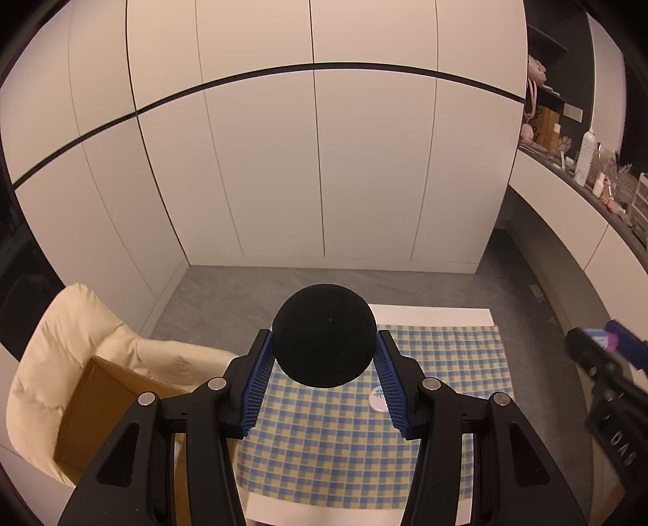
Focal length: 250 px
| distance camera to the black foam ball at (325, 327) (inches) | 5 |
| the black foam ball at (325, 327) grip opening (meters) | 0.05 |
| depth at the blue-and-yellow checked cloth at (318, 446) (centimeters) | 39 |
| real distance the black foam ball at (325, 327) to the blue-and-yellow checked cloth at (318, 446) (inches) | 16 |
